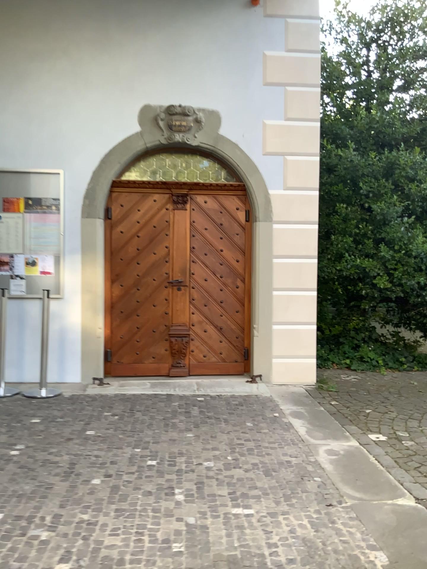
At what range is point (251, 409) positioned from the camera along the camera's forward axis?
4215mm

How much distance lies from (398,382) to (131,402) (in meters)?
2.68

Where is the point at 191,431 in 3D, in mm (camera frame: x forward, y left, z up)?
(3609, 163, -1167)

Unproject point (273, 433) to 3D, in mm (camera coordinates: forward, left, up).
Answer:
(3633, -468, -1192)

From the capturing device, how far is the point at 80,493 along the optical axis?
2588 mm

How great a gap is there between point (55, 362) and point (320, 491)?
2.95 metres

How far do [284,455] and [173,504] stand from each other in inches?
39.5

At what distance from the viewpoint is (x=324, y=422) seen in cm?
392

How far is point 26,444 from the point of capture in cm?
324

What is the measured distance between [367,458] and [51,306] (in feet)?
10.3

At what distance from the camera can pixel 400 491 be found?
2.77 m

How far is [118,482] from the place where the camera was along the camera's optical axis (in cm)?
273

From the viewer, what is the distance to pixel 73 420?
3756 millimetres

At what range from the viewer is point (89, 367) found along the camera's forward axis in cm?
489

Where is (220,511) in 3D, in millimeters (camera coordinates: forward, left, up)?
(2451, -39, -1208)

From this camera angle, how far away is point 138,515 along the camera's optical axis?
2379mm
